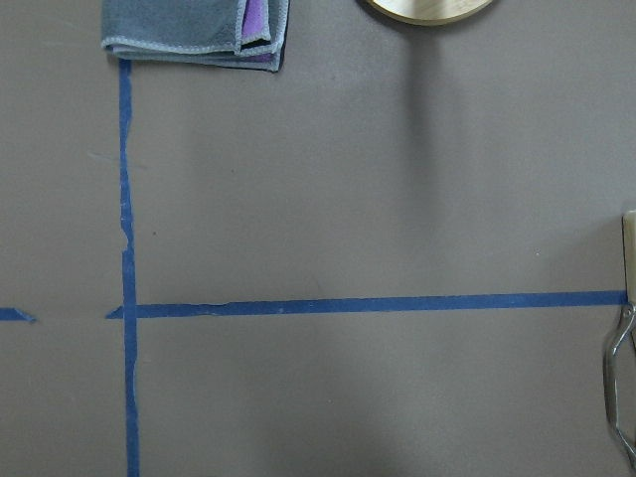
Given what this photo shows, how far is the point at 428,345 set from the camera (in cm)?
32.9

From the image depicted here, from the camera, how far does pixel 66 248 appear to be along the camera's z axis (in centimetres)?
34.8

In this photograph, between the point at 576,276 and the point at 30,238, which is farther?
the point at 30,238

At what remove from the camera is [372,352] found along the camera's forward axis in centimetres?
33.2

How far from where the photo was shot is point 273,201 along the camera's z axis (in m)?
0.338

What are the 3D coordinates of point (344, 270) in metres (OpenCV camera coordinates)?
(0.018, 0.025, 0.334)

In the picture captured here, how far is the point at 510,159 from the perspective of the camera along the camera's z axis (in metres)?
0.327

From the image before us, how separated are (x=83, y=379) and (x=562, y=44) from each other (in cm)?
42.8

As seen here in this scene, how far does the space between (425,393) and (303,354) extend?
0.301ft

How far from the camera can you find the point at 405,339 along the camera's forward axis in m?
0.330

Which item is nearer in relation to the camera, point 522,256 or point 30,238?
point 522,256

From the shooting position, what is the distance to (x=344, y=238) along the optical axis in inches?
13.16

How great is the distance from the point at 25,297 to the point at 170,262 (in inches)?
4.59

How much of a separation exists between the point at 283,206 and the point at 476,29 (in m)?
0.188

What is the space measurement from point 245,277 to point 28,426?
0.203 meters

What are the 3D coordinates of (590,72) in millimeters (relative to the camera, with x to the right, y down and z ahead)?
(192, -117, 324)

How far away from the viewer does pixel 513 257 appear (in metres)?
0.326

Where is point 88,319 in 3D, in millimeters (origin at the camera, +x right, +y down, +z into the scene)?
(-174, 62, 346)

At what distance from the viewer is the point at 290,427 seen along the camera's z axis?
1.099ft

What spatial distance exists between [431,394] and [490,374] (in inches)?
1.72
